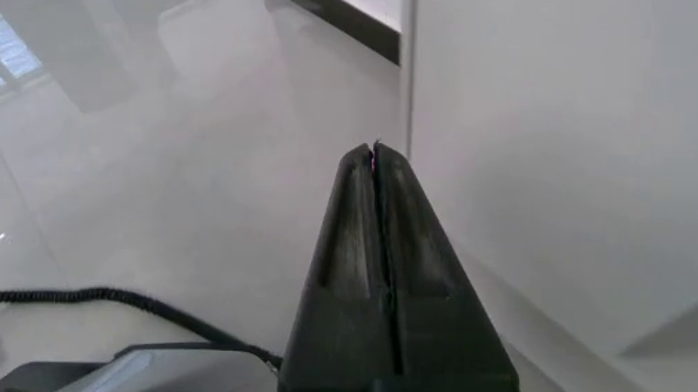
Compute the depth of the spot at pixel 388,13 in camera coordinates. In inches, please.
roughly 25.2 inches
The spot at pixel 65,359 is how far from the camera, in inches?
roughly 20.9 inches
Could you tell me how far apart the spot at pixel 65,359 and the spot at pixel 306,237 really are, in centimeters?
roughly 32.0 centimeters
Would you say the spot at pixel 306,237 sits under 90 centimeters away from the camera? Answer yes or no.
yes
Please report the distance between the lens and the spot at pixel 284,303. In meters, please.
roughly 0.526 meters
